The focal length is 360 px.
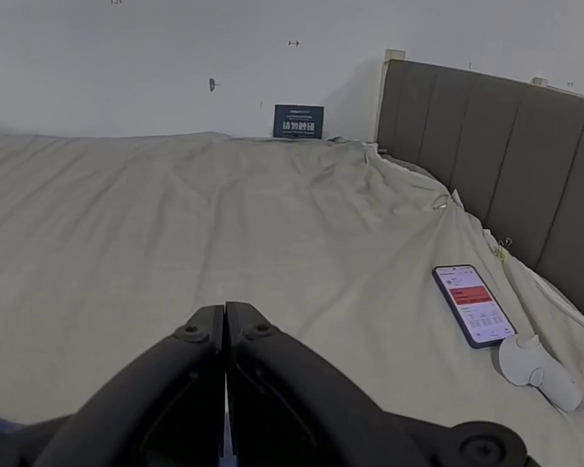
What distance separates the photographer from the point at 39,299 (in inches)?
15.46

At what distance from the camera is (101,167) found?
0.796m

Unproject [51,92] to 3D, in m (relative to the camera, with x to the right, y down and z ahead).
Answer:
(-0.835, -0.462, 0.980)

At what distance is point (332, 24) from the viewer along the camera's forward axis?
41.95 inches

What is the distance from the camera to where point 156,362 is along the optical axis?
0.252 ft

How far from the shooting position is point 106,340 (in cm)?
37.4

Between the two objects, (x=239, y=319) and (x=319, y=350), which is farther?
(x=319, y=350)

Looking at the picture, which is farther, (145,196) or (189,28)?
(189,28)

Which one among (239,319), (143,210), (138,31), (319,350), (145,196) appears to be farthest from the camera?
(138,31)

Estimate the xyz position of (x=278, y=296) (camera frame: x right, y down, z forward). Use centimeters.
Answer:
(-1.7, 8.6, 48.9)

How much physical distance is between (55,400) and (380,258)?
489mm

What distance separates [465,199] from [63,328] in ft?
2.449

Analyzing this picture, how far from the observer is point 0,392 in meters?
0.270

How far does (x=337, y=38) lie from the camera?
1.094 m

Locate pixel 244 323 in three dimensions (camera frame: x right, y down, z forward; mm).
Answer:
(-12, 25, 97)

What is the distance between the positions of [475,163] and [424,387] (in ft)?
1.593

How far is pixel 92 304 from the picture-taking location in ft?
1.353

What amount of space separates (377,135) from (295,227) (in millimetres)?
668

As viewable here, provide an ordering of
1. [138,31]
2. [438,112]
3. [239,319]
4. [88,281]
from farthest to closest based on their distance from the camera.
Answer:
[138,31] → [438,112] → [88,281] → [239,319]

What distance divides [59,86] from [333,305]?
114.6 cm

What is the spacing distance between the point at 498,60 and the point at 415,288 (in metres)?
1.262

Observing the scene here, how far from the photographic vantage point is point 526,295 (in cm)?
47.9

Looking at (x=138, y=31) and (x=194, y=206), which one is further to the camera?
(x=138, y=31)
